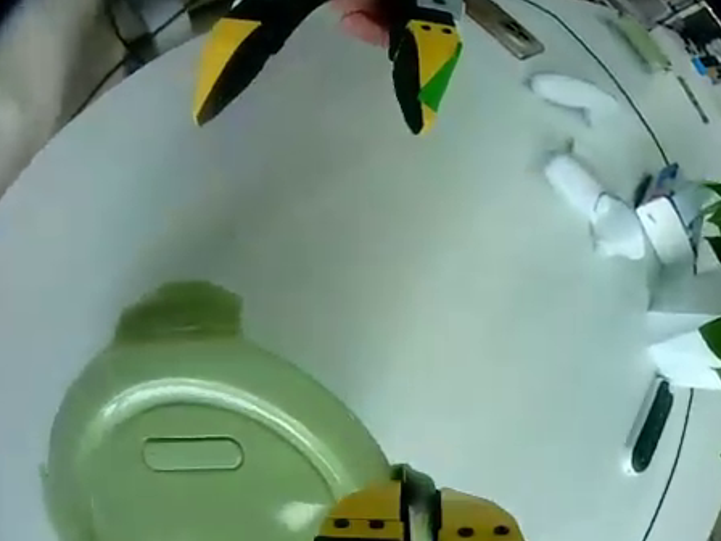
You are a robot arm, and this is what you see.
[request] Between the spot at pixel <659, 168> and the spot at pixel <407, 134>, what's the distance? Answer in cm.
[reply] It comes to 45.9 cm.
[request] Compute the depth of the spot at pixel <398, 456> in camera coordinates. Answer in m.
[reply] Estimated at 0.187 m.
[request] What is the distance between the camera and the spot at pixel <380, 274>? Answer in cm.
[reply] Estimated at 21.3 cm.
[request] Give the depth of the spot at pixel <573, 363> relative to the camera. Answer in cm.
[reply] Somewhere near 23.8 cm.
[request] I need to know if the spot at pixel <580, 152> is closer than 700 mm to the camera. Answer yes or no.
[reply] yes
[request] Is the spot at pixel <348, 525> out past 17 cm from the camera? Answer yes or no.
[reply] no
